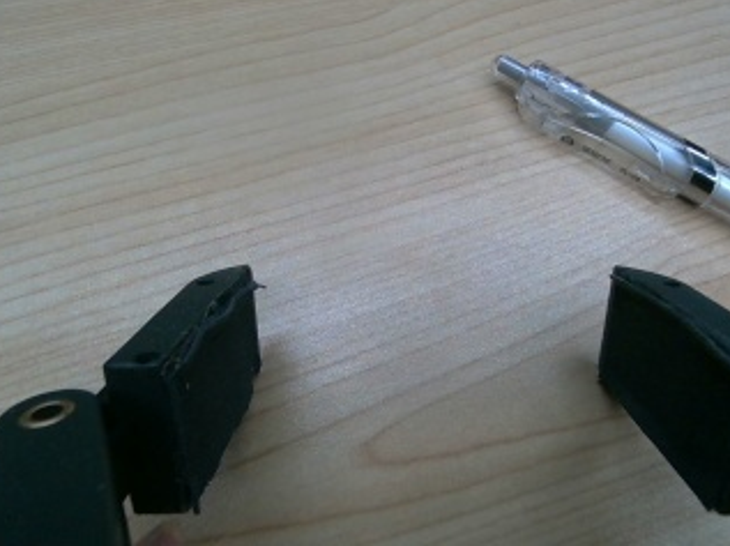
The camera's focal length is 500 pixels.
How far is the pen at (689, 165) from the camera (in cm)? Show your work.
True size ~ 1.2 cm
Edge pixels: (675, 195), (699, 148)
Size in the image = sqrt((699 - 675)**2 + (195 - 148)**2) = 53 px
Depth = focal length * true size / size in the image = 500 * 1.2 / 53 = 11.3 cm
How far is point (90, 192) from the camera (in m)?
0.126
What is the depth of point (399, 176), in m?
0.129
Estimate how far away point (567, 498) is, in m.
0.093
